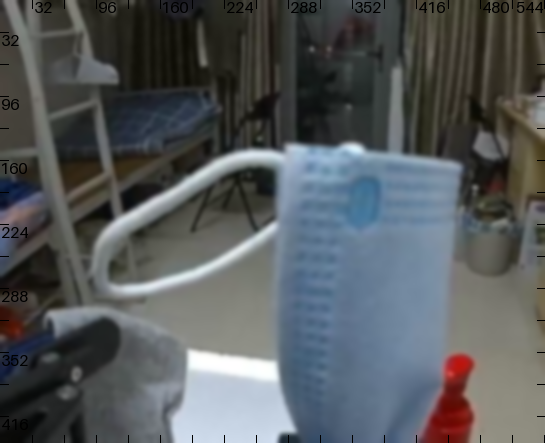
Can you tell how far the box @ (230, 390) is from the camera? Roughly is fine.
about 0.3 meters

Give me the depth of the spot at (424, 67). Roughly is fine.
about 3.4 meters

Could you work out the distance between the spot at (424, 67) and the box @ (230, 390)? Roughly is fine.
about 3.5 meters

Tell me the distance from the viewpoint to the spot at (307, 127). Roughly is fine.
about 3.9 meters

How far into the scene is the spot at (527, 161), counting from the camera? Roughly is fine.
about 2.3 meters

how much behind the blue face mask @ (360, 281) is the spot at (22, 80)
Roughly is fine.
about 2.8 meters

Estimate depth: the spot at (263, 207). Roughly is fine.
about 3.3 meters

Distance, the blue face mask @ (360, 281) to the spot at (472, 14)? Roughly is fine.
about 3.7 meters

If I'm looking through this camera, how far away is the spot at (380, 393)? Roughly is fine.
about 0.1 meters

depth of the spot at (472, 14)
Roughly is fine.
about 3.2 meters

